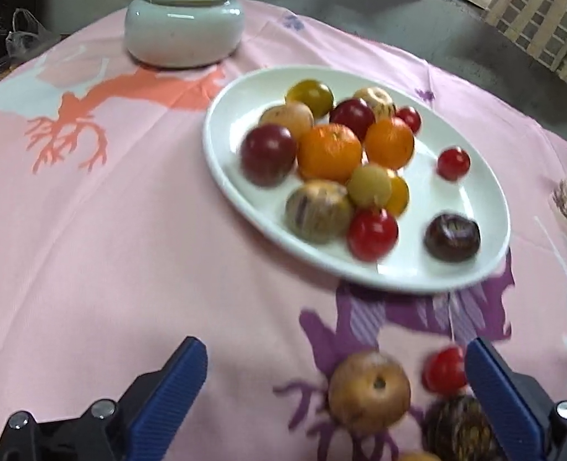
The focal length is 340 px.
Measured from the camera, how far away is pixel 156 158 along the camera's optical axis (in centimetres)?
23.2

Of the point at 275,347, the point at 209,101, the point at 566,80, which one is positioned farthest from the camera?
the point at 566,80

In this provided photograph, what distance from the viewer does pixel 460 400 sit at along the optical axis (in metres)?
0.146

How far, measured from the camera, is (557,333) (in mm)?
209

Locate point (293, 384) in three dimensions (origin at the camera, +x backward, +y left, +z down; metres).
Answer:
(-0.159, -0.003, 0.077)

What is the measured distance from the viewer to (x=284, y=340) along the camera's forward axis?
0.569 ft

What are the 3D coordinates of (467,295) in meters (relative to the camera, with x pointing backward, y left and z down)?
(-0.217, -0.132, 0.047)

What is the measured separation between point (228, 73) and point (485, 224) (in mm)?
291

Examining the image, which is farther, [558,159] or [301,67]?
[558,159]

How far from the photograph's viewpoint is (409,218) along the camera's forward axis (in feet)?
0.809

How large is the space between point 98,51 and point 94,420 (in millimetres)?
388

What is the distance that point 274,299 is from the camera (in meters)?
0.187

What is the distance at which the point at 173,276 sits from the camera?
0.595 feet

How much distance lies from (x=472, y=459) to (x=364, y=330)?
9.8 centimetres

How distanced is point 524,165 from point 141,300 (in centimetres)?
45.9

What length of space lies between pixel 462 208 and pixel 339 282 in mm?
146

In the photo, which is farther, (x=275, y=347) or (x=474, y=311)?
(x=474, y=311)

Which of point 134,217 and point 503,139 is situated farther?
point 503,139

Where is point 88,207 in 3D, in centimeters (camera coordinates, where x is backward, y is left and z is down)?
(-19.4, 12.7, -1.6)

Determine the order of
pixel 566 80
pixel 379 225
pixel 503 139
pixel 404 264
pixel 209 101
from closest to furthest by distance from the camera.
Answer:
pixel 379 225, pixel 404 264, pixel 209 101, pixel 503 139, pixel 566 80

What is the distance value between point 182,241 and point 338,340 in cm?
10.6

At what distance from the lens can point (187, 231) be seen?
0.660 ft

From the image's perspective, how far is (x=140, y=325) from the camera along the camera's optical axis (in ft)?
0.525
